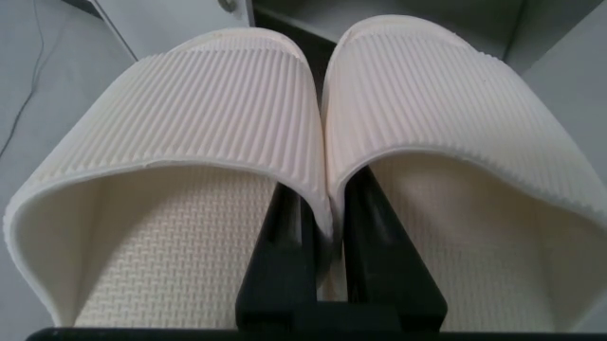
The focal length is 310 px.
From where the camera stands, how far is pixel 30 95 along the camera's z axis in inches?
42.75

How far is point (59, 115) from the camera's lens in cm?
104.8

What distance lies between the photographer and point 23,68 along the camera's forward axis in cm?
113.3

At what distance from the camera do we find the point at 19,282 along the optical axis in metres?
0.869

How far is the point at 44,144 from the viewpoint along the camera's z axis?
1009 millimetres

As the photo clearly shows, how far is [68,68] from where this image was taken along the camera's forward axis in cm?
111.8
